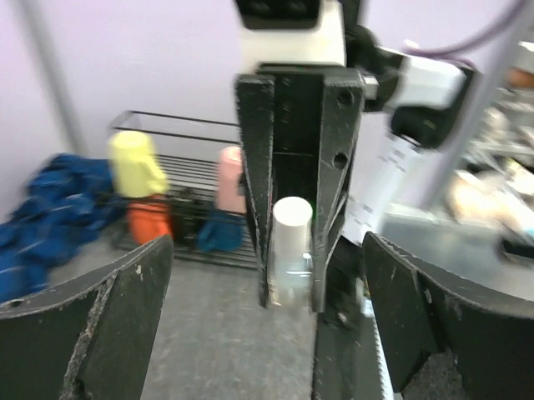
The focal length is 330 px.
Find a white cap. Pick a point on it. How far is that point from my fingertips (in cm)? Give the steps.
Where the fingertips would meet: pixel (268, 242), depth ≈ 14.9 cm
White cap: pixel (292, 212), depth ≈ 13.9 cm
Forward = object depth - fingertip depth = 13.9 - 14.9 = -1.0 cm
Right of the fingertips ≈ 1.0 cm
Down from the fingertips ≈ -1.4 cm
Distance = sqrt(forward^2 + right^2 + down^2) = sqrt((-1.0)^2 + 1.0^2 + (-1.4)^2) = 2.0 cm
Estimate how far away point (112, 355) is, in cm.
9.2
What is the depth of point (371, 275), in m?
0.135
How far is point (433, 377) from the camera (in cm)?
8.5
